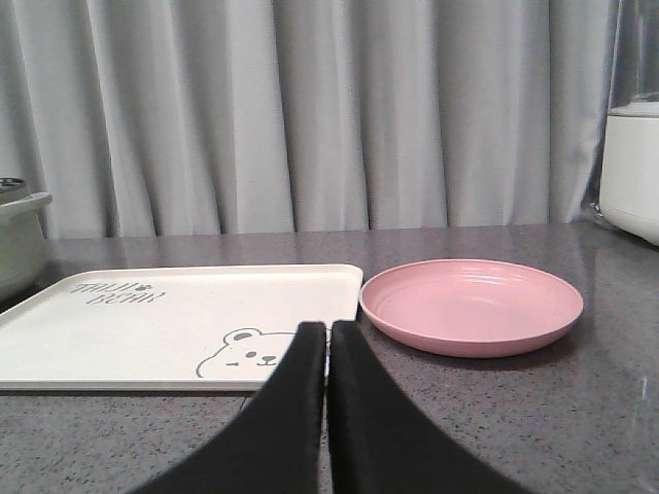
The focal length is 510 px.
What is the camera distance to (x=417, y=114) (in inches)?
31.46

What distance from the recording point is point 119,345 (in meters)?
0.481

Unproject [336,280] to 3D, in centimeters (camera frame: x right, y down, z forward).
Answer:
(0.9, 5.8, 60.2)

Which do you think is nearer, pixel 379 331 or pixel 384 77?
pixel 379 331

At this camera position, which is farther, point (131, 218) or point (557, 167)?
point (131, 218)

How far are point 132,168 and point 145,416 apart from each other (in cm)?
60.0

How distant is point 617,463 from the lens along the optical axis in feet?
0.972

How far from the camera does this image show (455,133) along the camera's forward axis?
815mm

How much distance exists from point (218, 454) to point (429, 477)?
0.027 m

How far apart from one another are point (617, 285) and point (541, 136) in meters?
0.317

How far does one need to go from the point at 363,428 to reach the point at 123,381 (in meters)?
0.381

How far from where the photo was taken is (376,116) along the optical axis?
821mm

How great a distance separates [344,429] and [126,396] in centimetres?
37.3

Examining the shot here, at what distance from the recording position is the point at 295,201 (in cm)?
87.1

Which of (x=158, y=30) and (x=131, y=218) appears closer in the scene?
(x=158, y=30)

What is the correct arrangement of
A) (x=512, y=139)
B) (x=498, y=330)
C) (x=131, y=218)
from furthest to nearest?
1. (x=131, y=218)
2. (x=512, y=139)
3. (x=498, y=330)

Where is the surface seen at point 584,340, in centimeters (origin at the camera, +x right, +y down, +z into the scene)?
(21.8, 9.3, 43.8)

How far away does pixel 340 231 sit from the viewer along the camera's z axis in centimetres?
86.6

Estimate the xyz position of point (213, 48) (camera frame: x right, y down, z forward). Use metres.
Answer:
(-0.184, -0.294, 0.825)

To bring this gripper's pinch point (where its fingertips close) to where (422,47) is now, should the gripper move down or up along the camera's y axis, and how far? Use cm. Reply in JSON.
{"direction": "up", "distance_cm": 30.5}

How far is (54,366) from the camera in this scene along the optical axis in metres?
0.449

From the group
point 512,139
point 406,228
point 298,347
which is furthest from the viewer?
point 406,228

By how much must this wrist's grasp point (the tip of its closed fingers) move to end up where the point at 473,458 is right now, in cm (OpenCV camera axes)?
(1.9, 0.0, -5.3)

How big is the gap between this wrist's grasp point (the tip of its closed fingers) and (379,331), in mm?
361

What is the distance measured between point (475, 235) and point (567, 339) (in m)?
0.351

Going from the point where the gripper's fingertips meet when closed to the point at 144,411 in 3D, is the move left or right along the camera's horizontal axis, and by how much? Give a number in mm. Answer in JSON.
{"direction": "left", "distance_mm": 136}

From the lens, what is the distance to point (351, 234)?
83.8 cm
